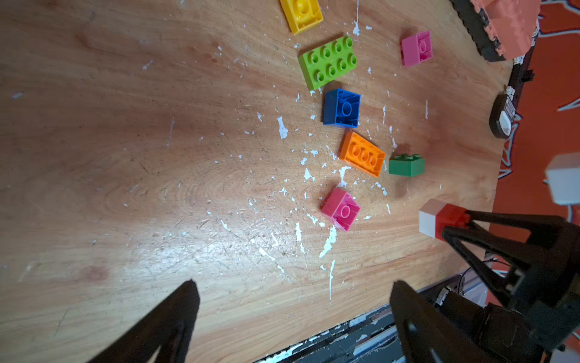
### left/right distance from the fingertips to the small magenta brick at pixel (341,208)
A rough figure will do.
52 mm right

### What would it take, sideways and vertically, for the arm to point at the blue brick at pixel (343,101)? A rough figure will do.
53 mm right and 56 mm up

### How far should I advance the hand so its fingertips are level with the small magenta brick at pixel (341,208)? A rough figure will do.
119 mm

